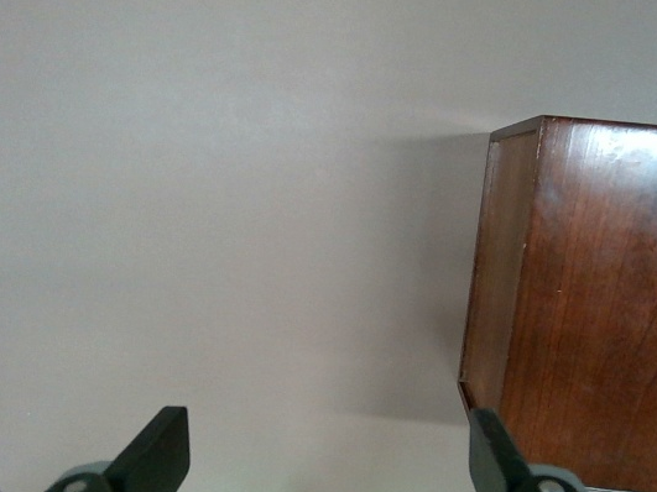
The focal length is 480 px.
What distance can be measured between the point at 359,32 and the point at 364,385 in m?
0.471

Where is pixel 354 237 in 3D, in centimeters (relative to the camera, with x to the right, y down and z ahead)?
(3.6, -1.1, 64.4)

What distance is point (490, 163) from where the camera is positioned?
588mm

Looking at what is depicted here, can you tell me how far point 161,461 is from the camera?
5.17 inches

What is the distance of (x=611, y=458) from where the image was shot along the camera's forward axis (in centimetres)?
43.1

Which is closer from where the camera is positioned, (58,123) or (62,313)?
(58,123)

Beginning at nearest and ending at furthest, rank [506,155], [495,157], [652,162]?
[652,162] < [506,155] < [495,157]

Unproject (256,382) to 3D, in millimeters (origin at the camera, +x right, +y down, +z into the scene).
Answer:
(-102, 197, 695)

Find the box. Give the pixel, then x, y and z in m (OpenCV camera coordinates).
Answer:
(614, 309), at (0.254, 0.057, 0.408)

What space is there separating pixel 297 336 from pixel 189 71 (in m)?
0.382

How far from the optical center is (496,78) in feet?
1.935

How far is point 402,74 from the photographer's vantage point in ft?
1.978

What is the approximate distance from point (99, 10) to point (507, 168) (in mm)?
550

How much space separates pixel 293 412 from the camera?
696mm

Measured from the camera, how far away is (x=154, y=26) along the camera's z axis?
0.631 meters

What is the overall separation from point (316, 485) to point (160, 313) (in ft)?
1.123

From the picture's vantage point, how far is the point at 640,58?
0.565 metres

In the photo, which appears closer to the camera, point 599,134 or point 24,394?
point 599,134
